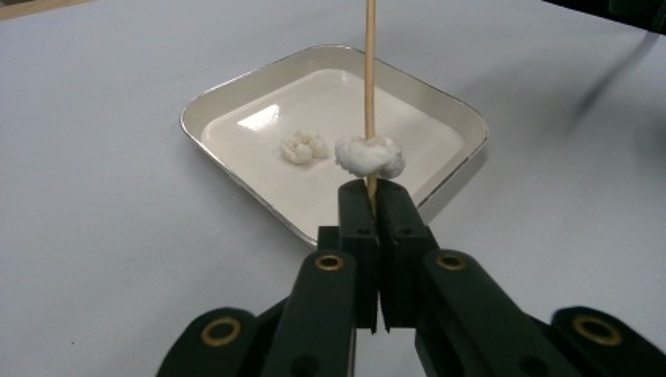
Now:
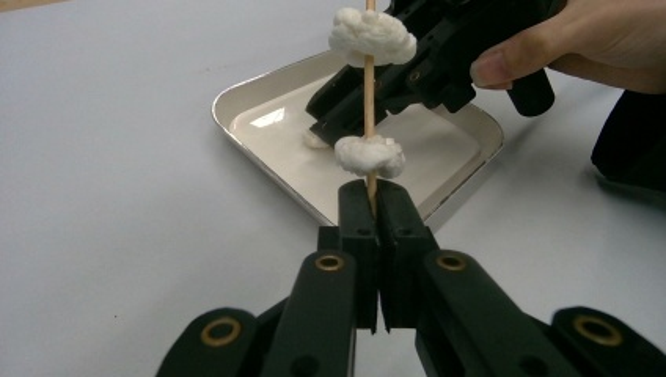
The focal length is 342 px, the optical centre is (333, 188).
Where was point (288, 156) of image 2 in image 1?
[261, 163]
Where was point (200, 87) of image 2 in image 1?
[171, 95]
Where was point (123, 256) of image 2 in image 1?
[83, 281]
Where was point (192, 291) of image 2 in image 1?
[157, 314]
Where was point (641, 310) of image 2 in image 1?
[638, 307]
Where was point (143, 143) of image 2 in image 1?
[109, 158]
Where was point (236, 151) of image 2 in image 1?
[207, 162]
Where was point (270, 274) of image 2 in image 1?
[242, 291]
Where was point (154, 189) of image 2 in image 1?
[120, 206]
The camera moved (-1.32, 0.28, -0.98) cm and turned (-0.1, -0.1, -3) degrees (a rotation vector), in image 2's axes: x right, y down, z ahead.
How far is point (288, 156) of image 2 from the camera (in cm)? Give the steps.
Match in image 1: (261, 163)
Lens distortion: small
With the camera's turn undone = (261, 163) rotated by (0.1, 0.1, 3) degrees = (263, 159)
Parallax in x = 263 - 288 = -25 px
Pixels from centre = 263 - 333 = -70 px
Depth = (focal length · move right - pixels from centre · move ahead) / parallax = (342 · (-1.32) - (-70) · (-0.98)) / (-25) = (-451.44 - 68.6) / (-25) = -520.04 / (-25) = 20.8 cm
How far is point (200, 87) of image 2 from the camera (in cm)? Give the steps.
Match in image 1: (171, 95)
Lens distortion: small
With the camera's turn undone = (171, 95) rotated by (0.1, 0.1, 3) degrees = (177, 86)
Parallax in x = 177 - 200 = -23 px
Pixels from centre = 177 - 333 = -156 px
Depth = (focal length · move right - pixels from centre · move ahead) / parallax = (342 · (-1.32) - (-156) · (-0.98)) / (-23) = (-451.44 - 152.88) / (-23) = -604.32 / (-23) = 26.3 cm
